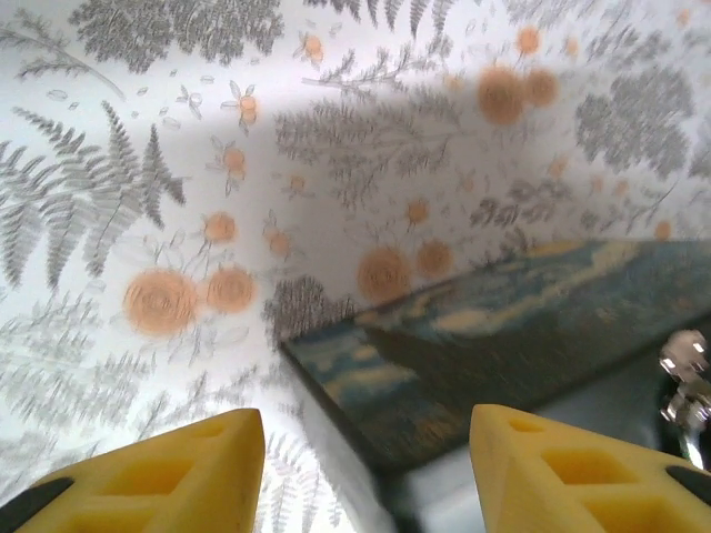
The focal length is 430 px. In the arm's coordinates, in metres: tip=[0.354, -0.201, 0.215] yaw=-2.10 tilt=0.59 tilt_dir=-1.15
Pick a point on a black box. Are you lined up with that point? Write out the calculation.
Black box: at (553, 332)
Going straight down, the gripper lands at: (252, 327)
Gap right in the image ≈ 0.108 m
Gap up in the image ≈ 0.007 m
Image right, in the arm's axes = (cos(yaw), sin(yaw)) = (cos(-2.10), sin(-2.10)) = (-0.505, -0.863)
Image up, in the arm's axes = (-sin(yaw), cos(yaw)) = (0.863, -0.505)
Move = gap right · image right + gap up · image up = 0.108 · (-0.505, -0.863) + 0.007 · (0.863, -0.505) = (-0.048, -0.097) m
New position = tip + move = (0.354, -0.201) + (-0.048, -0.097) = (0.306, -0.298) m
Distance to move = √((-0.048)² + (-0.097)²) = 0.108 m
Lined up (within 0.02 m)? 0.108 ≥ 0.02, so no
